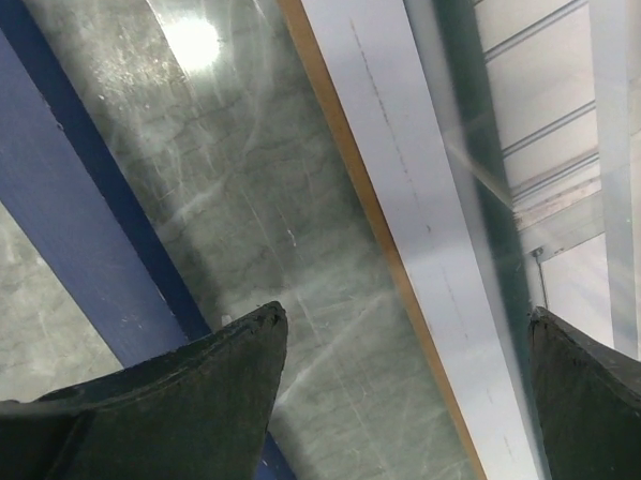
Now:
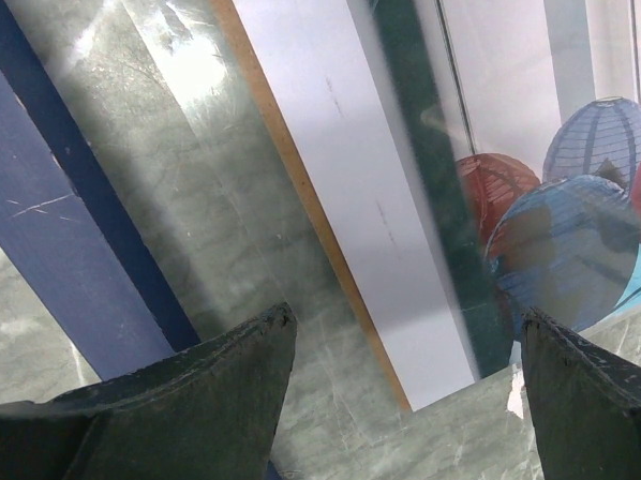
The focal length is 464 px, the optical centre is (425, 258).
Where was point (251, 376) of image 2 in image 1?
on the gripper
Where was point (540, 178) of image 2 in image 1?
hidden
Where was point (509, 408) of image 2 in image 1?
out of view
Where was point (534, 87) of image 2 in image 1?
hidden
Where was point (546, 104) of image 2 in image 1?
hidden
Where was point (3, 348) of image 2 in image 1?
out of view
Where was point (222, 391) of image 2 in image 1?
on the gripper
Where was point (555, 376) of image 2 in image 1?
on the gripper
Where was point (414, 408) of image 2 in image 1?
out of view
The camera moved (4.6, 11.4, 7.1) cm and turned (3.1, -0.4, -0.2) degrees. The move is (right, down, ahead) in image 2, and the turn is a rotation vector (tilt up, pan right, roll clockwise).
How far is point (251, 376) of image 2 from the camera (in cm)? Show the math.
In image 1: it moves with the camera, so can't triangulate
Depth ≈ 11.1 cm
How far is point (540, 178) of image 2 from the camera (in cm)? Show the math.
In image 1: hidden, so can't triangulate
Depth ≈ 15.6 cm
